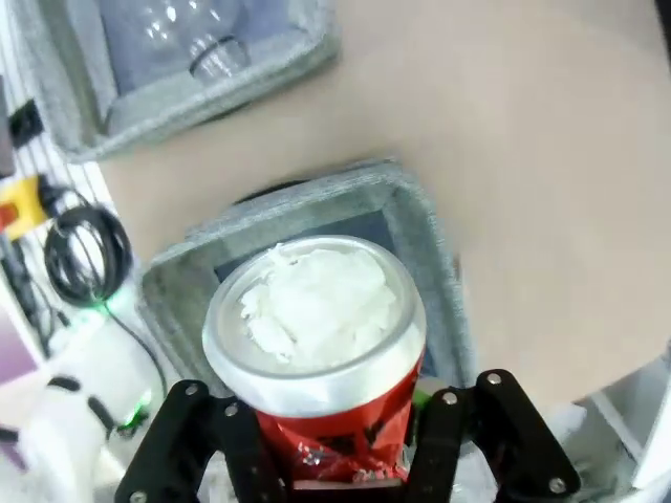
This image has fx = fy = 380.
**please estimate depth for the point at (636, 346)**
Approx. 37.7 cm

**Checking: how far is the point at (594, 316) from the point at (433, 217)?**
Approx. 28.6 cm

**Which is at a greater distance from the camera, the point at (437, 55) or the point at (148, 211)?**
The point at (148, 211)

**Between the point at (317, 118) and the point at (433, 217), which is further from where the shot was taken?**
The point at (317, 118)

**Work out how far the point at (437, 55) is from the point at (317, 118).**
Approx. 11.2 cm

**How far away from the viewer does the point at (602, 250) sit?**
Approx. 33.0 cm

